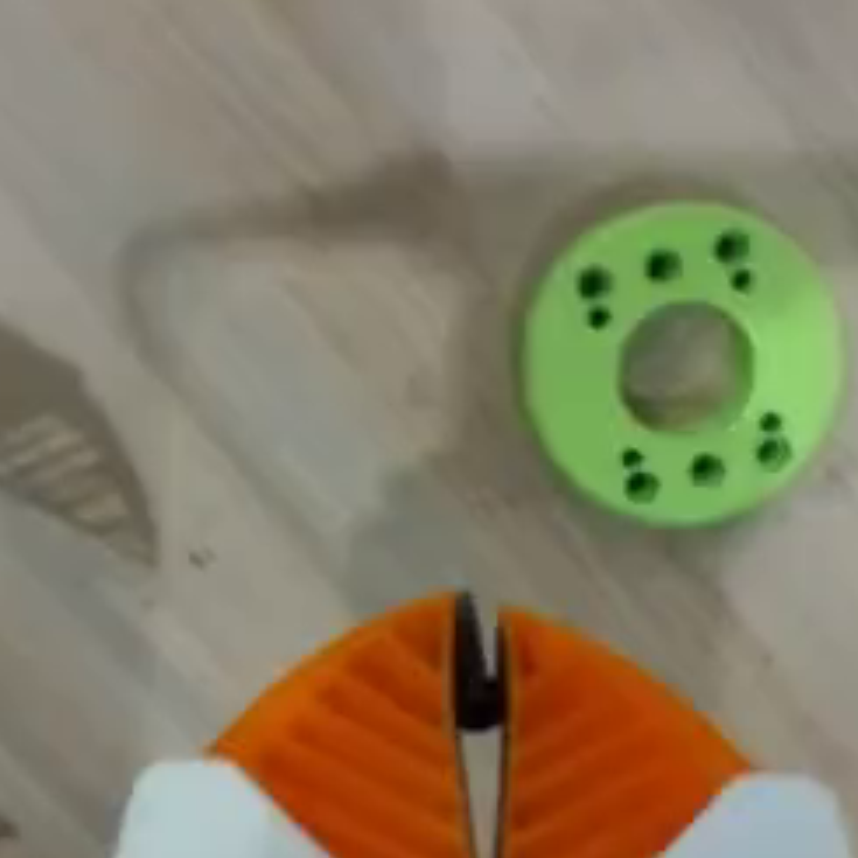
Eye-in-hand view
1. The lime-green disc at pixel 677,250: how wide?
8.8 cm
